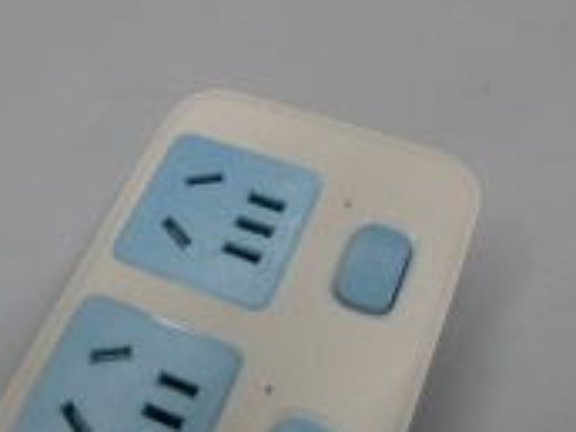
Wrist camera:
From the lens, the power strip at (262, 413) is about 5.0 inches away.
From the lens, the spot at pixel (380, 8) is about 8.5 inches away.
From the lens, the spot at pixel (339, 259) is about 5.7 inches away.
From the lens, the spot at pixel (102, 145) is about 7.6 inches away.
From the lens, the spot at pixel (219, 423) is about 5.0 inches away.
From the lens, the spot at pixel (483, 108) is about 7.8 inches away.
